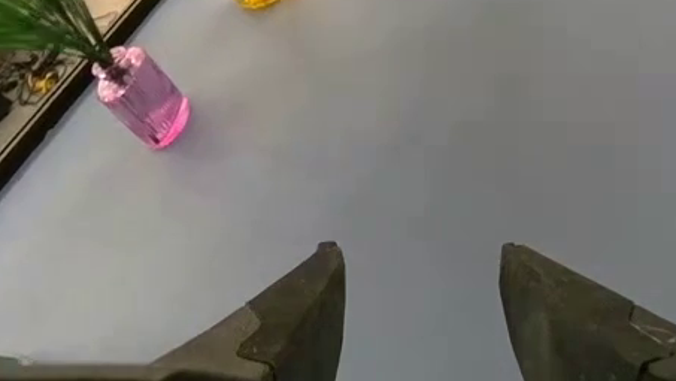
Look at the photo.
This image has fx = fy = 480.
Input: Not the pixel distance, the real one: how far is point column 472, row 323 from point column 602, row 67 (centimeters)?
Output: Somewhere around 20.4cm.
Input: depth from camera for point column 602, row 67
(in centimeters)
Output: Looks like 32.3cm.
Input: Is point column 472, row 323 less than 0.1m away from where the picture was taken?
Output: nope
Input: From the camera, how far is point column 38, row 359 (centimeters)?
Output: About 37.1cm from the camera.
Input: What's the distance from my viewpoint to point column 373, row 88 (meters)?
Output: Close to 0.397m.
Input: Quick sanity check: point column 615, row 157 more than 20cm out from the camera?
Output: yep
